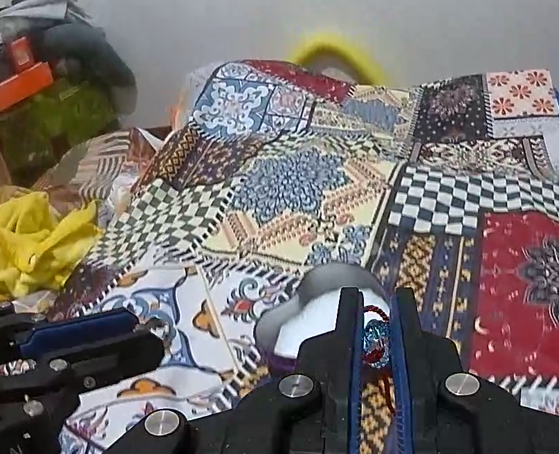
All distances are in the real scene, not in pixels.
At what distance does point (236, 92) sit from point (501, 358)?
0.64 m

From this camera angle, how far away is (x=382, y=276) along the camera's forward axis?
33.9 centimetres

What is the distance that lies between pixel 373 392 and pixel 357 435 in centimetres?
19.8

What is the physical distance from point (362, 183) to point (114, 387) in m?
0.30

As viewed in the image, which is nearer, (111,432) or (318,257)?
(111,432)

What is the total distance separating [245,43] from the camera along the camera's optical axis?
4.977ft

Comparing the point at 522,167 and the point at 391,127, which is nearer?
the point at 522,167

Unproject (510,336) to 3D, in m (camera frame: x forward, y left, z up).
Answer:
(0.249, -0.151, -0.076)

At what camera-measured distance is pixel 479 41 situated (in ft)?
4.03

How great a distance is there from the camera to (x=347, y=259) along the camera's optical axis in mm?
369

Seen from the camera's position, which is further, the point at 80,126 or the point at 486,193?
the point at 80,126

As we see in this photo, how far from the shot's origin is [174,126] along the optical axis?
2.756 ft

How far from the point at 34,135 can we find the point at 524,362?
1.81m

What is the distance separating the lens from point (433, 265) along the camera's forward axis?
0.33 m

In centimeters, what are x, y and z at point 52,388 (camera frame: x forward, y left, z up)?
(12.5, 8.0, -5.5)

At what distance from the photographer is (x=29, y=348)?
150mm

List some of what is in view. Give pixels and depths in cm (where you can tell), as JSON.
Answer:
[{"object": "box", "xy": [312, 306], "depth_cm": 31.7}, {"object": "blue bead", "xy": [374, 341]}, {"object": "yellow cloth", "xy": [14, 251], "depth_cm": 64.7}]

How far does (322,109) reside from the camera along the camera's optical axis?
2.258 feet
